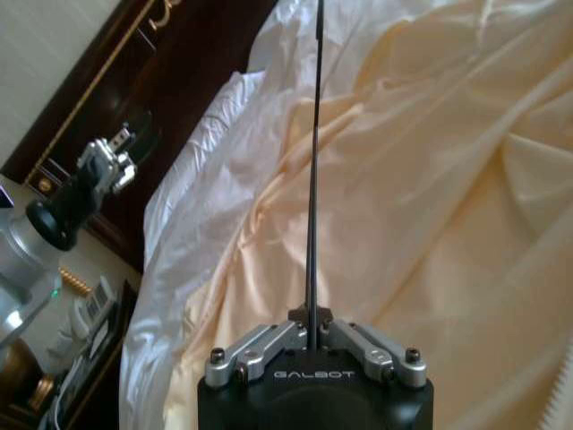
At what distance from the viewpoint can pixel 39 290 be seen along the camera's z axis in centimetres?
40.7

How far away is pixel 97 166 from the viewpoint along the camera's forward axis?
1.324ft

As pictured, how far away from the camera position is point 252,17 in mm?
1507

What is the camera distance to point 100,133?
141.0 centimetres

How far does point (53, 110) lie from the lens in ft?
4.357

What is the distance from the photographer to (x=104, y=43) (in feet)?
4.417

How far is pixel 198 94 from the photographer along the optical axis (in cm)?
153.1

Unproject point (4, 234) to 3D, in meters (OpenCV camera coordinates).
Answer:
(-0.377, 0.012, 0.382)

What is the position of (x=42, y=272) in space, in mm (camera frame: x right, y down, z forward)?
(-346, 54, 403)

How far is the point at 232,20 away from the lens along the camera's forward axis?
1.502 meters

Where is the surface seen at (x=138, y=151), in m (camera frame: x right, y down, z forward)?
(-0.226, -0.078, 0.432)

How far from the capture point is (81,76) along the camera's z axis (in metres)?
1.341
